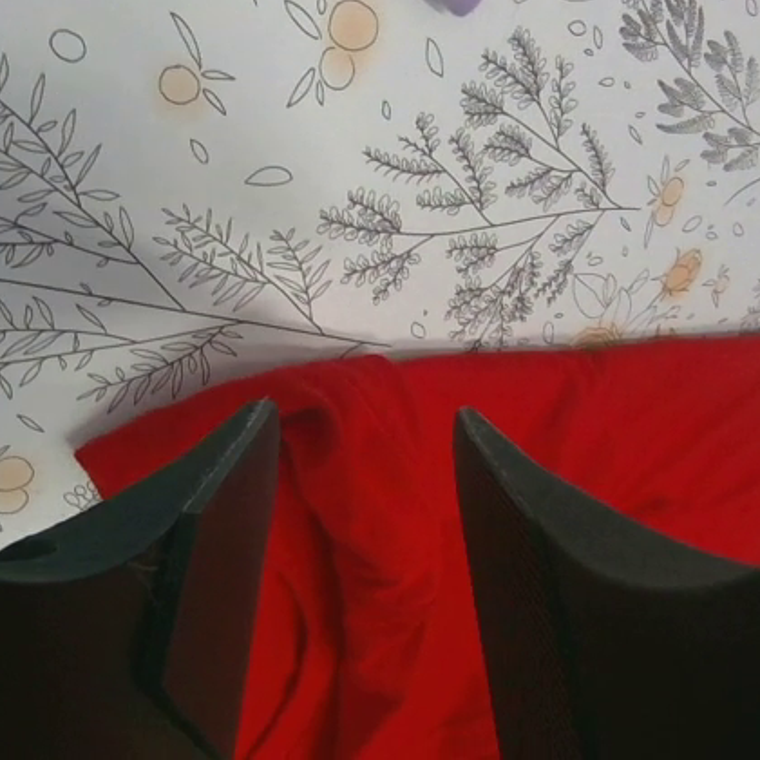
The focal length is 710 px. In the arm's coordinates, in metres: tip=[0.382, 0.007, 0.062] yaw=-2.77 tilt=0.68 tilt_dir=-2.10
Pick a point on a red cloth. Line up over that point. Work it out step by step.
Red cloth: pixel (755, 447)
Where the gripper would land: (266, 332)
Error right in the picture ≈ 0.257 m
Error up in the picture ≈ -0.131 m
Picture right, in the arm's axes = (cos(yaw), sin(yaw)) = (cos(-2.77), sin(-2.77)) = (-0.932, -0.363)
Picture up, in the arm's axes = (-sin(yaw), cos(yaw)) = (0.363, -0.932)
Move = error right * picture right + error up * picture up = 0.257 * (-0.932, -0.363) + (-0.131) * (0.363, -0.932) = (-0.287, 0.029) m
Goal = tip + move = (0.382, 0.007) + (-0.287, 0.029) = (0.095, 0.036) m
Length of the move = sqrt((-0.287)^2 + 0.029^2) = 0.288 m
Lined up before moving (within 0.02 m)? 0.288 >= 0.02, so no
